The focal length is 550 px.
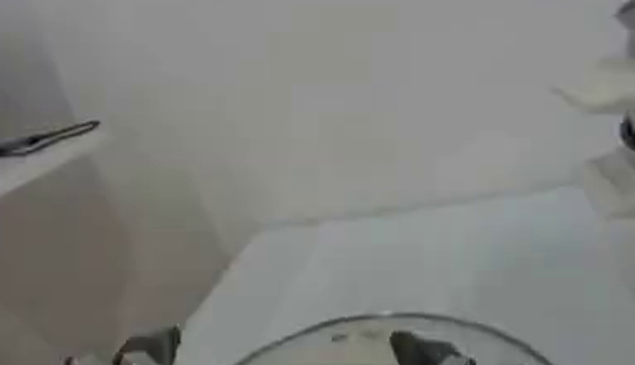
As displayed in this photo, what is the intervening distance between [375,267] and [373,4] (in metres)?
0.308

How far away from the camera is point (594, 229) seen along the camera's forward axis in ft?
1.818

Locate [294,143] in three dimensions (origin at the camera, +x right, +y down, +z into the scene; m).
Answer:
(-0.033, -0.052, 0.748)

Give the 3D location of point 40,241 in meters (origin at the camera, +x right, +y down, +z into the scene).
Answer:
(-0.496, 0.105, 0.930)

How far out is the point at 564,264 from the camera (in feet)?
1.675

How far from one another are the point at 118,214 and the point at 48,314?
0.298 m

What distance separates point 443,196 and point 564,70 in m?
0.197

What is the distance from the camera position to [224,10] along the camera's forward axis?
708 mm

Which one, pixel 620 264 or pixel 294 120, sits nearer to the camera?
pixel 620 264

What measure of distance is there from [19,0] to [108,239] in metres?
0.394

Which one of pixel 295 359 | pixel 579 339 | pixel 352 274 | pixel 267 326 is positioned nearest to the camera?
pixel 579 339

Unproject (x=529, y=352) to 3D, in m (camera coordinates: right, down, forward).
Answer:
(0.156, 0.126, 0.416)

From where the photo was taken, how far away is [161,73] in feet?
2.501

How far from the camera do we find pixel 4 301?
100.6 centimetres

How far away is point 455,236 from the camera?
620 millimetres

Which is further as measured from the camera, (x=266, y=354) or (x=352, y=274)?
(x=352, y=274)

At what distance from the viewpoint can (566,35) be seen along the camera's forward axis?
0.624 metres

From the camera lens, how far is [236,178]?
78.9cm

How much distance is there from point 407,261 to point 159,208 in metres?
0.424

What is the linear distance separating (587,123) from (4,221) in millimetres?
926

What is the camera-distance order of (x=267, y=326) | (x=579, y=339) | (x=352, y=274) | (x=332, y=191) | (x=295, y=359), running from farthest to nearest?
(x=332, y=191), (x=352, y=274), (x=267, y=326), (x=295, y=359), (x=579, y=339)

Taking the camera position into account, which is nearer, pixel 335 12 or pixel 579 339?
pixel 579 339

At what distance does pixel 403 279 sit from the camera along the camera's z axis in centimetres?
56.2
